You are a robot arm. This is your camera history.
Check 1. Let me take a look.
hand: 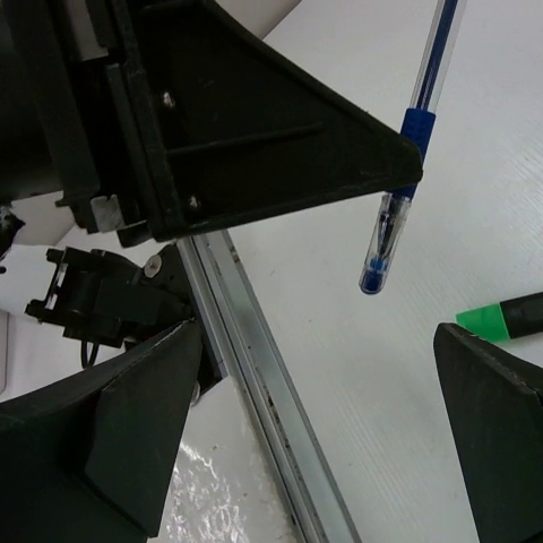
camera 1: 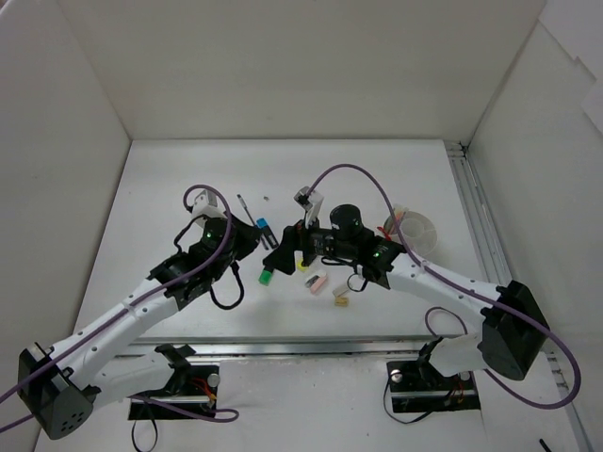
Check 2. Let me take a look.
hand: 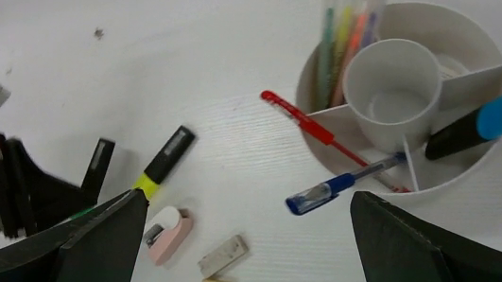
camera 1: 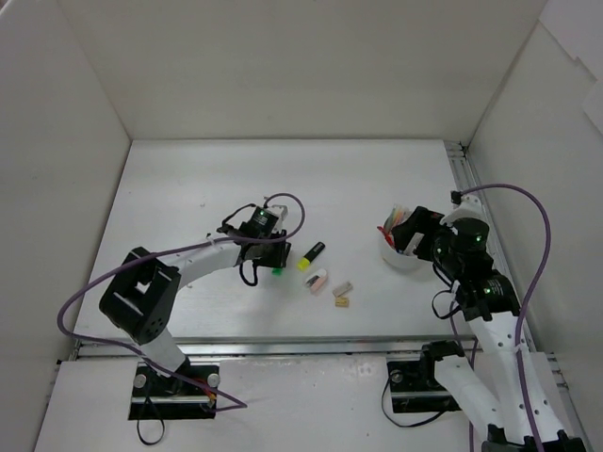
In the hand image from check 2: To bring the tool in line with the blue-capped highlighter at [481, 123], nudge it right.
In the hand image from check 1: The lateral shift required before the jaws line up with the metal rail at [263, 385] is 5.0 centimeters left.
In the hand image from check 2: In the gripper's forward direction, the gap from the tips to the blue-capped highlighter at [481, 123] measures 8.1 centimeters.
